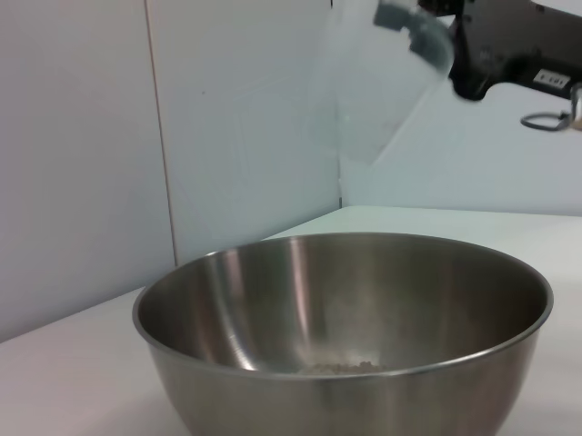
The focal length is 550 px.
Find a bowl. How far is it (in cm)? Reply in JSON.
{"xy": [346, 337], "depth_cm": 40.1}
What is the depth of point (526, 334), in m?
0.234
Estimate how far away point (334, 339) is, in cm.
40.1
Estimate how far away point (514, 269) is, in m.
0.323
